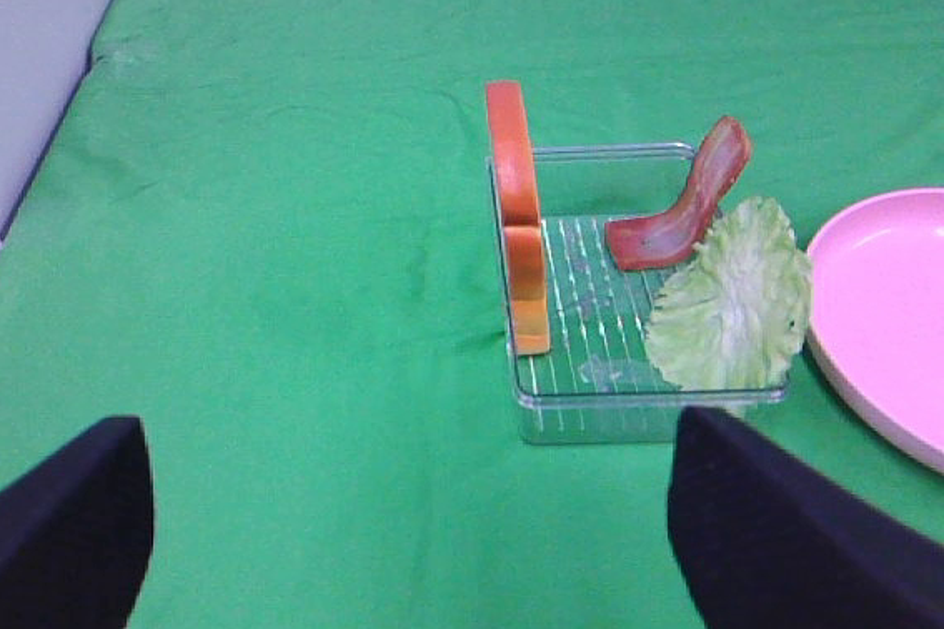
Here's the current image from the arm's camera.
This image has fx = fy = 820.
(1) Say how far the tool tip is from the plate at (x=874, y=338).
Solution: roughly 43.7 centimeters
